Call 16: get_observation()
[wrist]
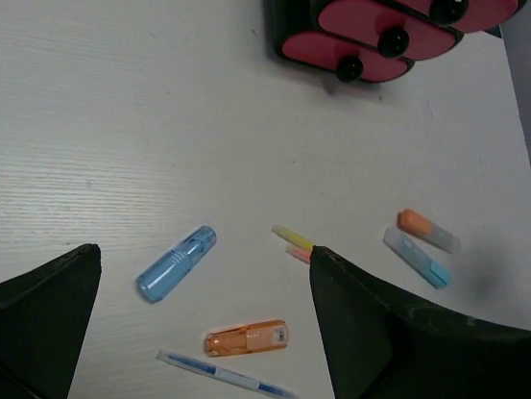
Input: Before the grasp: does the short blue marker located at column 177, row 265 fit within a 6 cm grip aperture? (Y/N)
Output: Y.
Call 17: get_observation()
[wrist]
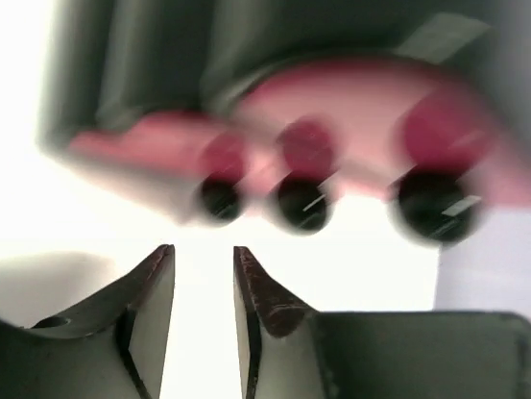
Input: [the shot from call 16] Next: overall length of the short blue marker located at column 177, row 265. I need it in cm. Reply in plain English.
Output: 8.7 cm or so.
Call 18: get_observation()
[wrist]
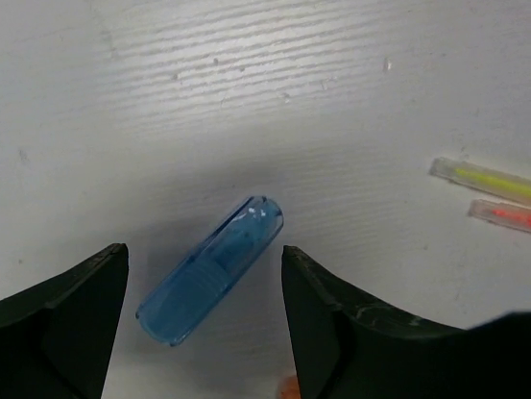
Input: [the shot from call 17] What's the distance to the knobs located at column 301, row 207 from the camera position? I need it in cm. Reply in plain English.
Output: About 17.2 cm from the camera.
